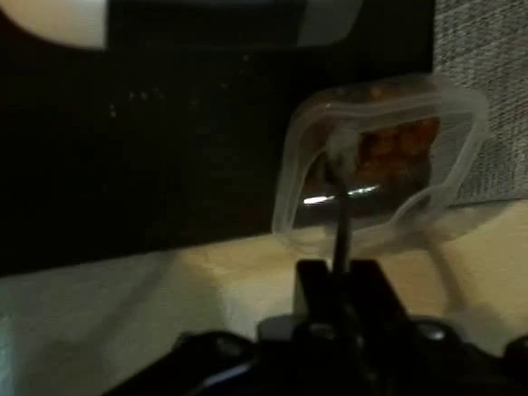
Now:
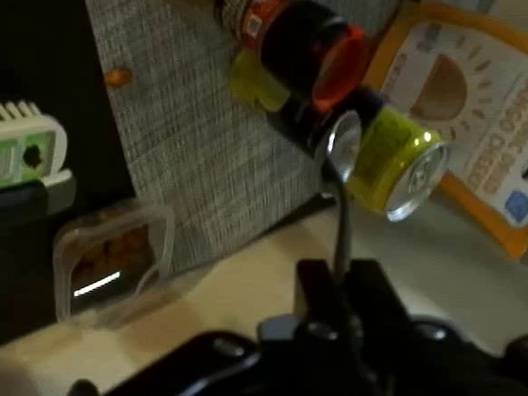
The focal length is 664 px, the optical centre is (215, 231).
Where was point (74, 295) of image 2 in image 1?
[304, 203]
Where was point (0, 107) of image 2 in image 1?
out of view
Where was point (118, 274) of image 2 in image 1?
[372, 188]
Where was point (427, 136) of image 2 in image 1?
out of view
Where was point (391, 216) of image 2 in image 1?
out of view
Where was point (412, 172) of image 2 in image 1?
out of view
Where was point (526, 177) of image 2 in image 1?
out of view
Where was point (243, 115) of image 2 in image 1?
out of view
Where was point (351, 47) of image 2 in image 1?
out of view
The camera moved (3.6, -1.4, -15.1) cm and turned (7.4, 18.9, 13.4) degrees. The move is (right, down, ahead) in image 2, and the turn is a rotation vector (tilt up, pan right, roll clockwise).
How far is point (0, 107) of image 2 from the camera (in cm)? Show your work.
Match in image 1: out of view, so can't triangulate
Depth ≈ 34.4 cm
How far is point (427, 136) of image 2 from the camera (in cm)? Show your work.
Match in image 1: out of view, so can't triangulate
Depth ≈ 36.8 cm
